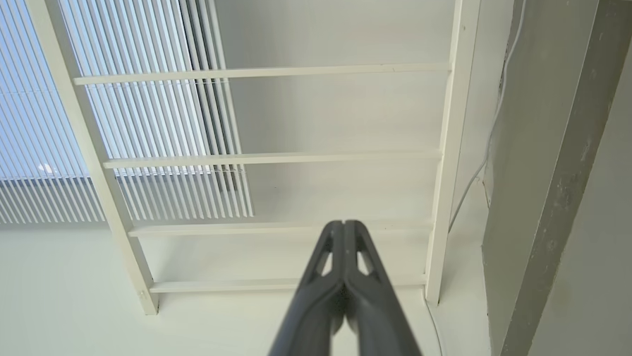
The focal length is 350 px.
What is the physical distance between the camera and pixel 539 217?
695mm

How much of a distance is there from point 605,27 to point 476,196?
60.2cm

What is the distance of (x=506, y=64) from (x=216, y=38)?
0.660 metres

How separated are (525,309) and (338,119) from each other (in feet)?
2.310

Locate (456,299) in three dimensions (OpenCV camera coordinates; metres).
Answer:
(0.413, 0.358, 0.976)

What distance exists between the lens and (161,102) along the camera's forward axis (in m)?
0.880

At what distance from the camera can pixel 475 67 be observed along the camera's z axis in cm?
90.1

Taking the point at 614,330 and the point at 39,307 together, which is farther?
the point at 39,307

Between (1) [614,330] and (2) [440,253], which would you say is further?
(2) [440,253]

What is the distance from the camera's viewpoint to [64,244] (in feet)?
3.796

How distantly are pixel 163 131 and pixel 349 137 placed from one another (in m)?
0.510

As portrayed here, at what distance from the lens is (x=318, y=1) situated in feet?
2.979

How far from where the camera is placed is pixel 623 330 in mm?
544

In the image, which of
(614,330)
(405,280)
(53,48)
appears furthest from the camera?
(405,280)

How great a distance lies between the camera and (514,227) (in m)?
0.800

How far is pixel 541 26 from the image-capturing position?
0.682 m

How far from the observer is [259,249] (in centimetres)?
106.7

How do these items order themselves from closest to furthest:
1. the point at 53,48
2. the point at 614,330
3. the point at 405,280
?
the point at 614,330 → the point at 53,48 → the point at 405,280

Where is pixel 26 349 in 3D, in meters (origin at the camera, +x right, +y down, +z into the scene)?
(-0.884, 0.522, 1.022)

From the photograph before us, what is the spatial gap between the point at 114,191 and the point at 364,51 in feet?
2.415

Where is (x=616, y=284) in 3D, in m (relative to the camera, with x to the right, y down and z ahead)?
(0.540, 0.189, 0.568)

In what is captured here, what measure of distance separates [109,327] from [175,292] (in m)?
0.220

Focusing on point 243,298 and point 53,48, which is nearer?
point 53,48
